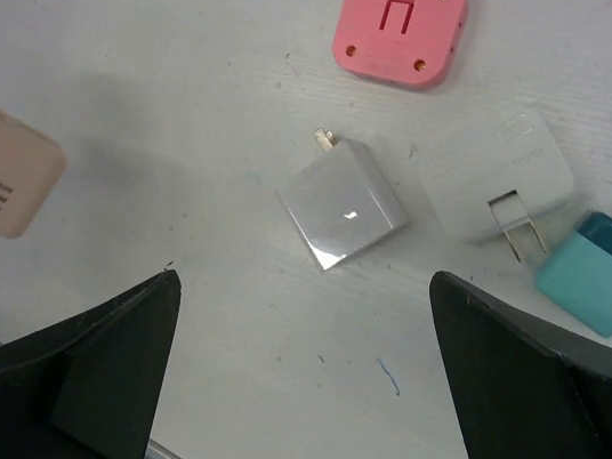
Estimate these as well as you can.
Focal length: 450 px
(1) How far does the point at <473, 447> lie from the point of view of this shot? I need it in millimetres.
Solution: 111
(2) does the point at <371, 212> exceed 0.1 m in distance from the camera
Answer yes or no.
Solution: Yes.
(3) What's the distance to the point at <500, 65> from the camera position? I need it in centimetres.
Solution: 22.9
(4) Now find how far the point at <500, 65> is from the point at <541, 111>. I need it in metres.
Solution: 0.031
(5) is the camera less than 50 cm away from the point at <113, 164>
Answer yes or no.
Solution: Yes.
